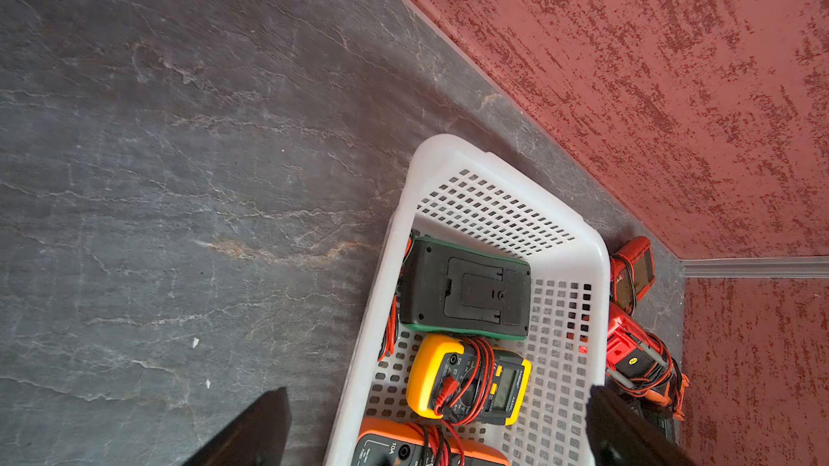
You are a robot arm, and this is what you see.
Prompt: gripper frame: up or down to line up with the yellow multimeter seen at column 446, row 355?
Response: down

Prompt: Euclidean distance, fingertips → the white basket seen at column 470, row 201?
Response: 20.0 centimetres

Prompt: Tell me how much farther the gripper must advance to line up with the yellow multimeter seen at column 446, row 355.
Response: 13.1 centimetres

